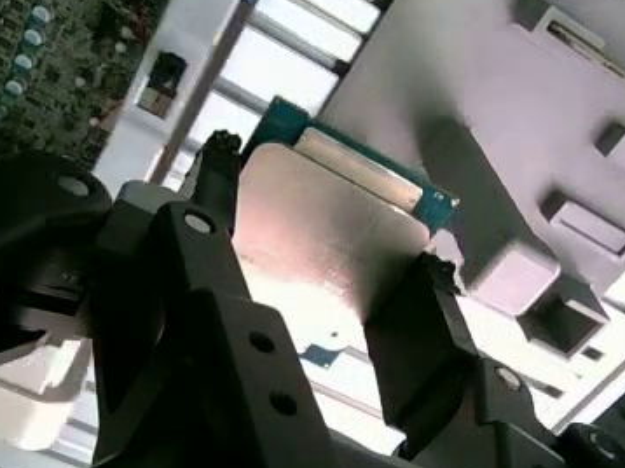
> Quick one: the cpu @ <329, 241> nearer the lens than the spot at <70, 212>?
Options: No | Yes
No
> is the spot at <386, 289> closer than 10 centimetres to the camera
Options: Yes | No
No
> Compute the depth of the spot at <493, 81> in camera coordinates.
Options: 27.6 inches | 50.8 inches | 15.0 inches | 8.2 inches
15.0 inches
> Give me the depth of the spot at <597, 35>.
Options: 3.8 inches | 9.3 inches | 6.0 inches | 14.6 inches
14.6 inches
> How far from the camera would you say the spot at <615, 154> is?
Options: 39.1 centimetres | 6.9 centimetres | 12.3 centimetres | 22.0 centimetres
39.1 centimetres
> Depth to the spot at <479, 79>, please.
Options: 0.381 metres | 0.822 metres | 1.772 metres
0.381 metres
